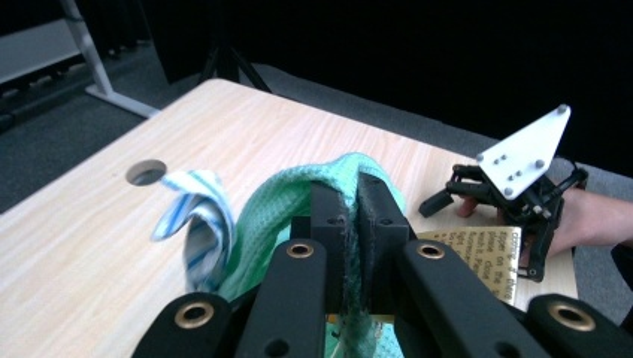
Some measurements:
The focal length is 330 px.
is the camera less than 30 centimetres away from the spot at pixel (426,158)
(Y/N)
N.

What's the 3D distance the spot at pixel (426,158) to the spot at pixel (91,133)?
The distance separating the spot at pixel (426,158) and the spot at pixel (91,133) is roughly 154.7 centimetres.

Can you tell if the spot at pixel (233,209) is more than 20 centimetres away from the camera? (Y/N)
Y.

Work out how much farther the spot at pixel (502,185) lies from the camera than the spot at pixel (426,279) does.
The extra depth of the spot at pixel (502,185) over the spot at pixel (426,279) is 22.1 centimetres.

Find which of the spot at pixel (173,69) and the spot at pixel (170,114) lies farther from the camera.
Comparing the spot at pixel (173,69) with the spot at pixel (170,114), the object at greater depth is the spot at pixel (173,69).

